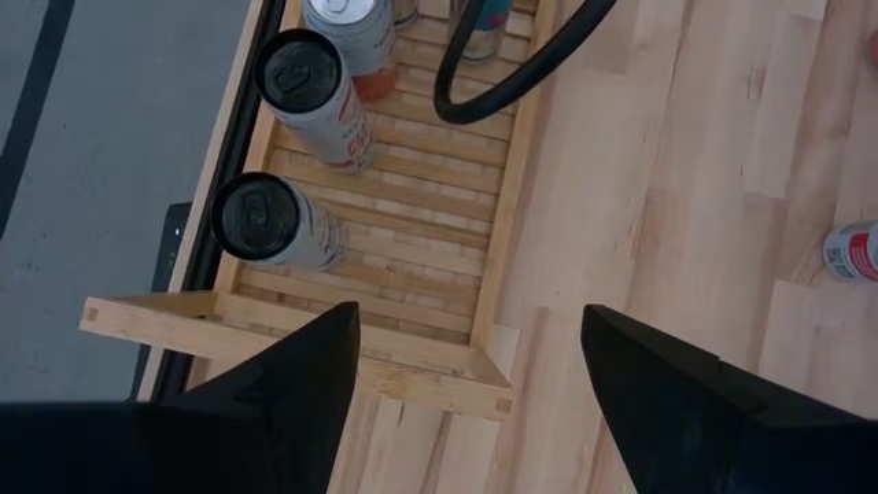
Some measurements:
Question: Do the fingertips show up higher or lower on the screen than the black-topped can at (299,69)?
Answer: Lower

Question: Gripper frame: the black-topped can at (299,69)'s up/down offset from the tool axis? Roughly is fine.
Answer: Up: 7 cm

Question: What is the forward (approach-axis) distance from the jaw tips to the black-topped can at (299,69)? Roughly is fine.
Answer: 20 cm

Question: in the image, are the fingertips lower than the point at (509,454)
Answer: No

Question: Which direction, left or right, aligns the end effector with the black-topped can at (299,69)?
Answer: Left

